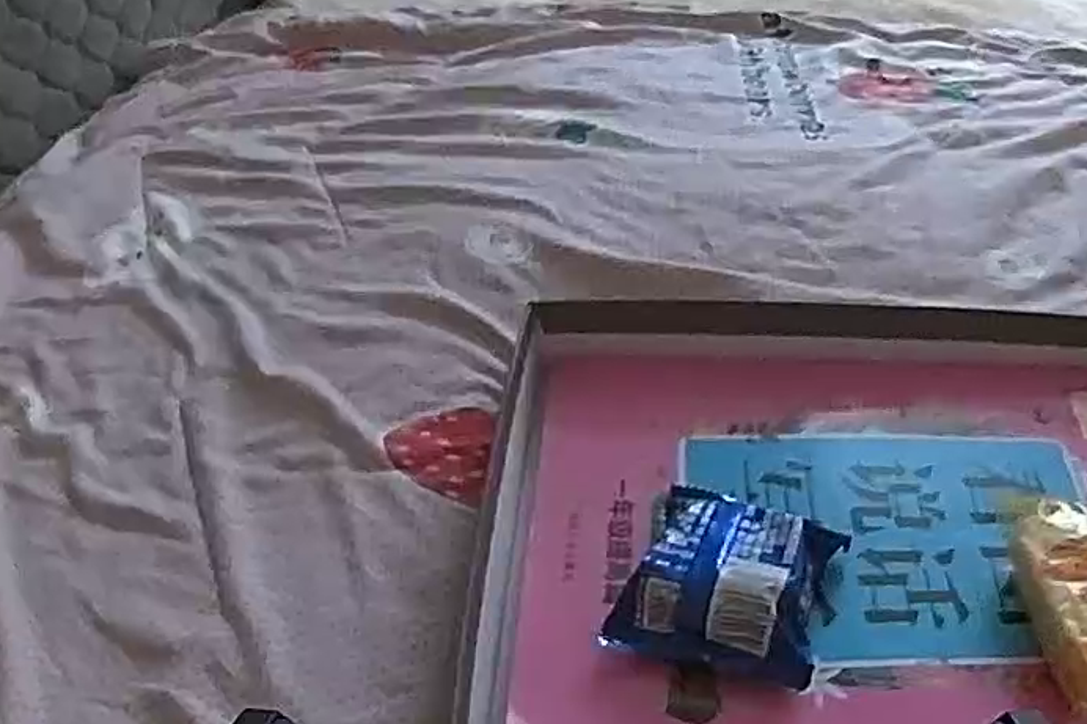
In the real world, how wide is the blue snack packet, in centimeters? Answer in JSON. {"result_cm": 5.7}
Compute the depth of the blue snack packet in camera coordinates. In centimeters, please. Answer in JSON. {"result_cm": 31.3}
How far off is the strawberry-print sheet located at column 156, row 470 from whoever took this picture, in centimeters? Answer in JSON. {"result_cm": 38.2}
